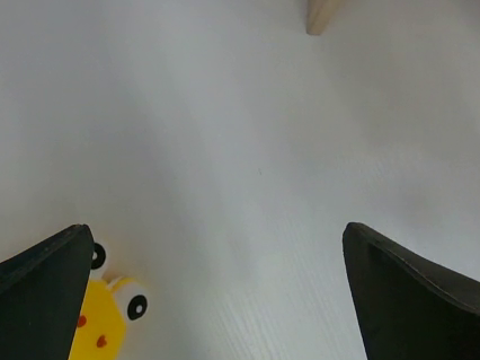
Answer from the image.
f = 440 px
**Question:** What is the separation between the fingertips and the yellow toy?
**Answer:** 10.2 inches

